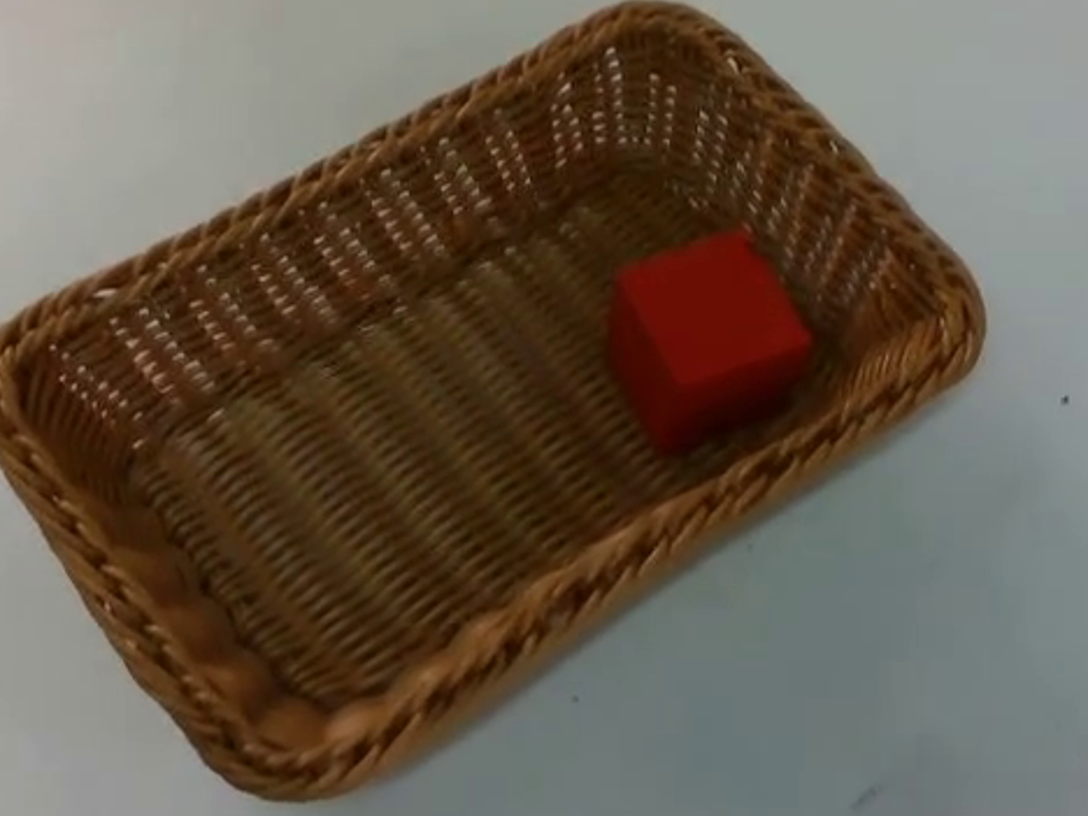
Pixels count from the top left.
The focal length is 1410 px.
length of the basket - 0.297 meters
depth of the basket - 0.421 meters
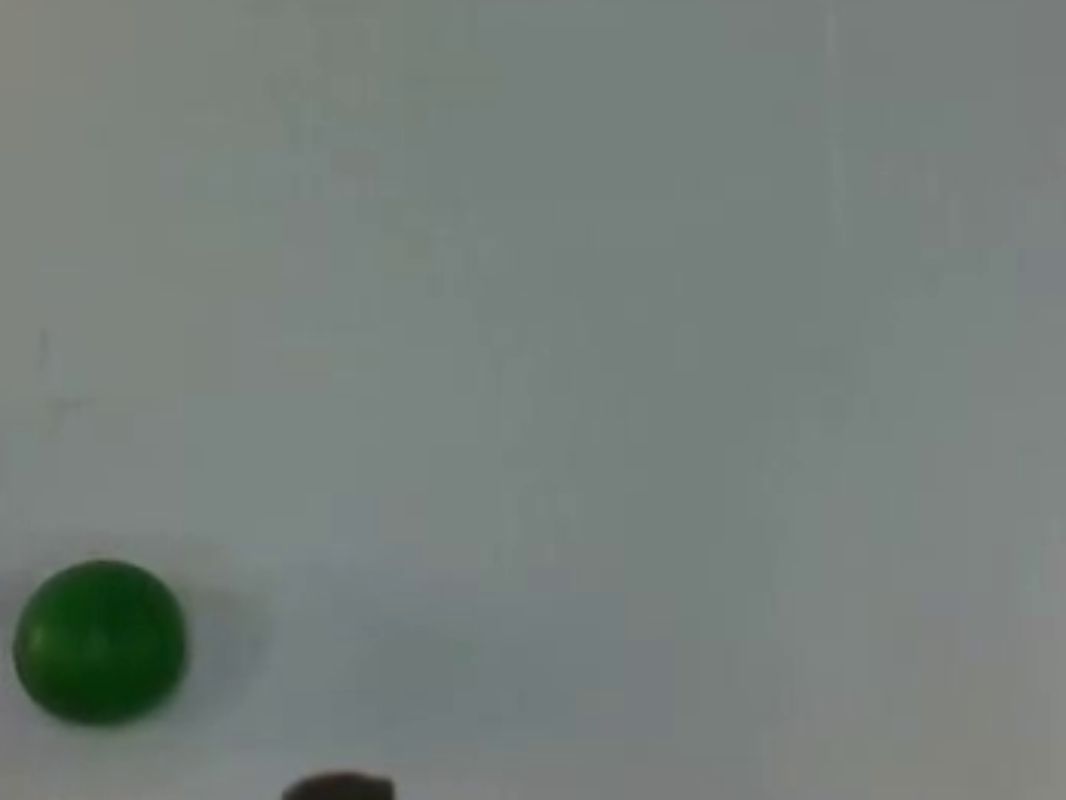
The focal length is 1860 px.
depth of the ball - 0.480 meters
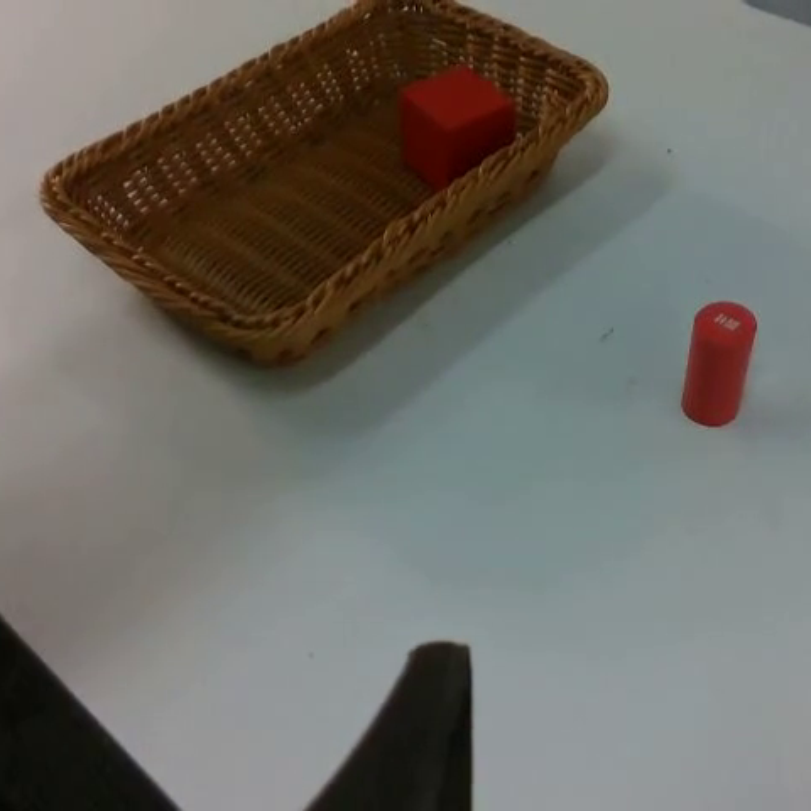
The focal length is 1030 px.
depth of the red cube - 0.580 meters
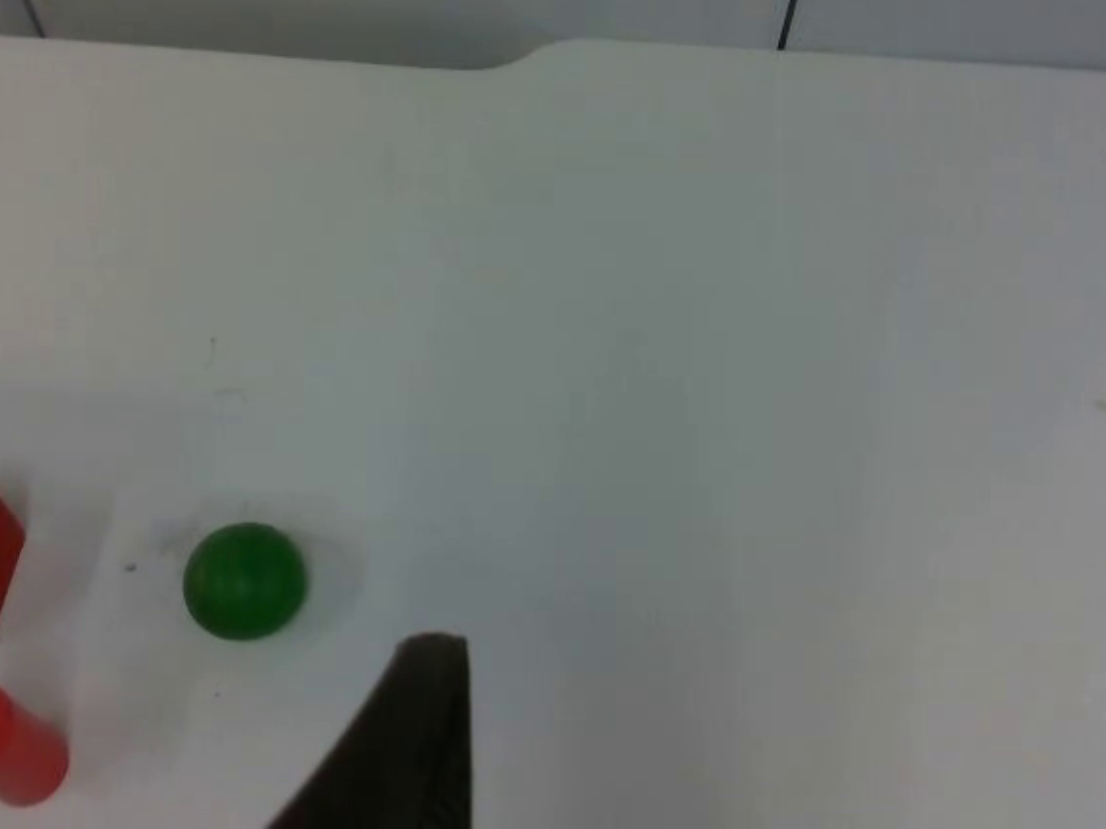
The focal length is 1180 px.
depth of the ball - 0.433 meters
